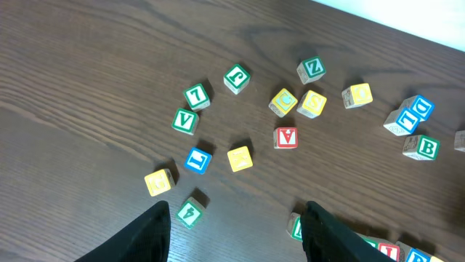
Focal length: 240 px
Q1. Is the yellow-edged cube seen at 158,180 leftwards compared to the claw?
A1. yes

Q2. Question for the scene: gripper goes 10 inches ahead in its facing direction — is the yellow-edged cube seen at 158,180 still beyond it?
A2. no

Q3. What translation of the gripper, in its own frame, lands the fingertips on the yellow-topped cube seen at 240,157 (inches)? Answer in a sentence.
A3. The fingertips will meet the yellow-topped cube seen at 240,157 after a gripper-frame move of 0.3 inches to the right, 4.4 inches down and 8.6 inches forward.

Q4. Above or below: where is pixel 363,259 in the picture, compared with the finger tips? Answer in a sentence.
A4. In the picture, pixel 363,259 is below the finger tips.

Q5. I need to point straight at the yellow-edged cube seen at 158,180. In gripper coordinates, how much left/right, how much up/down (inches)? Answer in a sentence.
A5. The alignment correction needed for the yellow-edged cube seen at 158,180 in gripper coordinates is 4.2 inches to the left and 5.4 inches down.

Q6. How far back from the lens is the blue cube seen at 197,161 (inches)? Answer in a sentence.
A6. The distance between the lens and the blue cube seen at 197,161 is 13.3 inches.

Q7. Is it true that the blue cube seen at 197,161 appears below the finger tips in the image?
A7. No.

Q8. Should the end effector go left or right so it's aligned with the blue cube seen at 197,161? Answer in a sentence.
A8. Measured against the claw, the blue cube seen at 197,161 lies left.

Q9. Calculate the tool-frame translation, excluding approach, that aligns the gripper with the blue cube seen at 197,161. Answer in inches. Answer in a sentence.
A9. The alignment correction needed for the blue cube seen at 197,161 in the gripper frame is 2.0 inches to the left and 4.5 inches down.

